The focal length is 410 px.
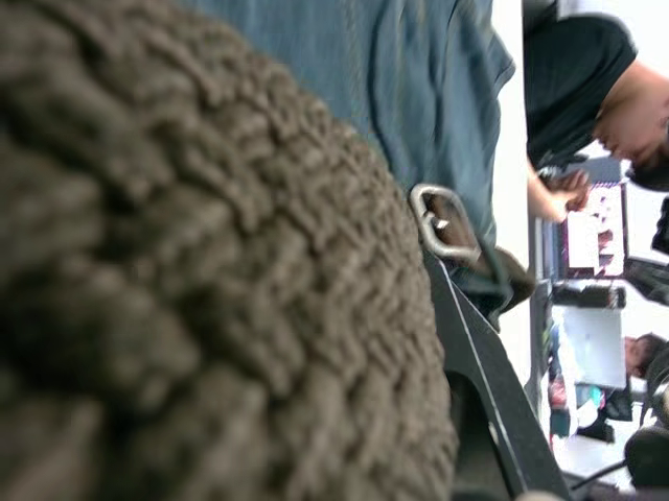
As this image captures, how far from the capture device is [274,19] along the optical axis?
0.15 meters

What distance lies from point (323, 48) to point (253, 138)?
14.1 centimetres

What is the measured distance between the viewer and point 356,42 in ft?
0.63

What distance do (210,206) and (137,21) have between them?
0.065ft

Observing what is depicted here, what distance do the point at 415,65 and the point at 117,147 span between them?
0.725 ft

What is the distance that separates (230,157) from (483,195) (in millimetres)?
326

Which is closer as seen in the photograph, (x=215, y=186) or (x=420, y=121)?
(x=215, y=186)

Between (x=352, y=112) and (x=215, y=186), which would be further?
(x=352, y=112)

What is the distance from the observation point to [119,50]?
40 mm

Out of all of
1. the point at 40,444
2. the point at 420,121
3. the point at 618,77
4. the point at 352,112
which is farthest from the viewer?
the point at 618,77

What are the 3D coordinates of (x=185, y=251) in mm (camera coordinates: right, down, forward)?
(-15, 0, 42)

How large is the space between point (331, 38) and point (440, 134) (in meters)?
0.10

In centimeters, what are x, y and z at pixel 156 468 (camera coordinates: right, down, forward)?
(-1.5, 1.9, 3.6)

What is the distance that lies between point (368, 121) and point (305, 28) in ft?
0.17

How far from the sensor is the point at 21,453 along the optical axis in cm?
3.3

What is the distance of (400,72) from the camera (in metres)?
0.22

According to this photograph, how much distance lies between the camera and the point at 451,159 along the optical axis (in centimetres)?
26.7

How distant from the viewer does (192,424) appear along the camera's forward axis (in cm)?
3.8

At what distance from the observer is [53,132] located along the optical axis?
3.7cm

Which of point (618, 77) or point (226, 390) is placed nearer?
point (226, 390)

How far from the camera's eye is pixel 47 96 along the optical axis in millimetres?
36

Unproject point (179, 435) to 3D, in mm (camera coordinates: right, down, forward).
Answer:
(-14, 17, 37)

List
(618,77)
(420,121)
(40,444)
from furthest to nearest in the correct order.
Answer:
(618,77) → (420,121) → (40,444)
